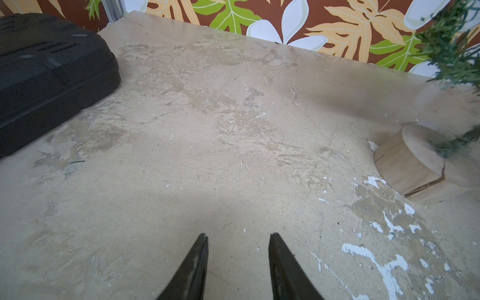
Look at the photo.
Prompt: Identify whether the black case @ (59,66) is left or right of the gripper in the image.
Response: Left

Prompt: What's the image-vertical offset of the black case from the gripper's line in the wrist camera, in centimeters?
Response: 8.0 cm up

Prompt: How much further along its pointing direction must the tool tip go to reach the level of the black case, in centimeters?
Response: 14.3 cm

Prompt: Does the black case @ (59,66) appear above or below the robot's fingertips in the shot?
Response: Above

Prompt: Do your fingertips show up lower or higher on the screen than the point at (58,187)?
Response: Lower

